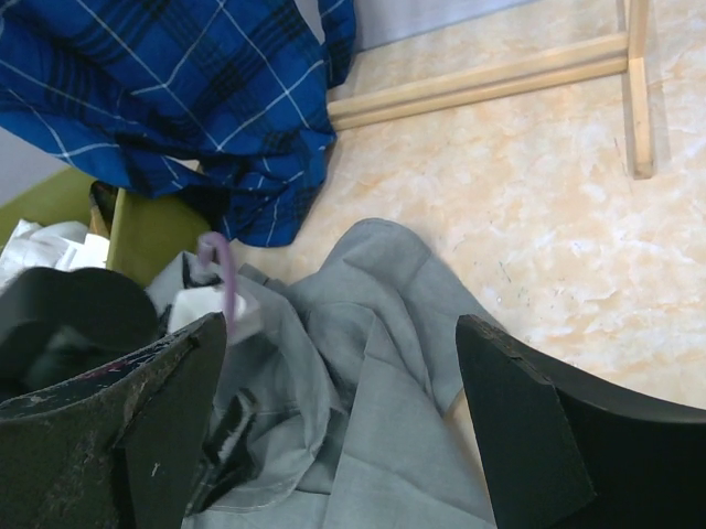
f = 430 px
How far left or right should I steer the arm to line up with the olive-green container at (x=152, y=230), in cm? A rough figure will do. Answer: left by 21
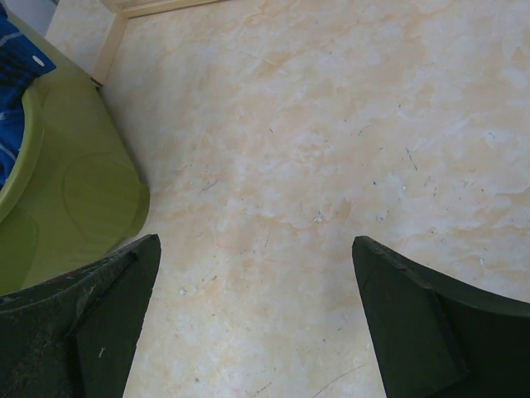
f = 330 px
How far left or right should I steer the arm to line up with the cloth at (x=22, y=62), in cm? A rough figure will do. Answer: left by 24
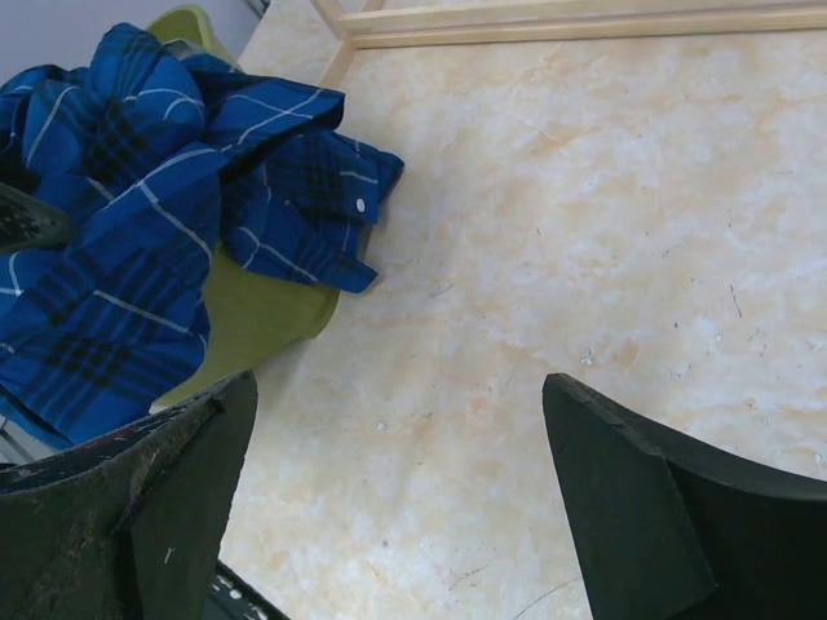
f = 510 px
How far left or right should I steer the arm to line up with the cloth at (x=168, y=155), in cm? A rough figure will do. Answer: left by 14
